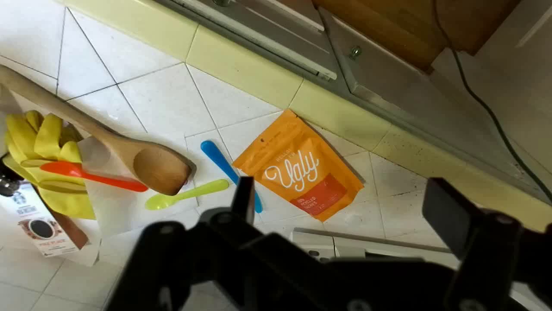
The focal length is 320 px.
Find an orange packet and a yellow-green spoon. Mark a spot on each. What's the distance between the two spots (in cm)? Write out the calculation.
Orange packet: pixel (290, 160), depth ≈ 49.1 cm
Yellow-green spoon: pixel (160, 201), depth ≈ 56.0 cm
Difference across the image ≈ 23.9 cm
Depth difference = 56.0 - 49.1 = 6.9 cm
Total distance = √(difference across the image² + depth difference²) = √(23.9² + 6.9²) = 24.9 cm
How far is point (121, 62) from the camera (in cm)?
43.3
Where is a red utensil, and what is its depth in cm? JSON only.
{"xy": [67, 169], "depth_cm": 47.5}
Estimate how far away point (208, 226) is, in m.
0.112
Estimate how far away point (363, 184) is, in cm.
53.7
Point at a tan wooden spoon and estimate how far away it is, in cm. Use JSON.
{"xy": [160, 167], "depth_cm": 50.5}
